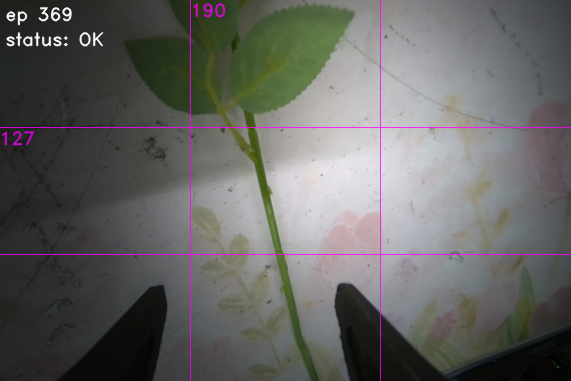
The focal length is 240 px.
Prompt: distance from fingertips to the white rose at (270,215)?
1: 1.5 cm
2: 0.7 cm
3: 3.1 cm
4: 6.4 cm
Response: 4

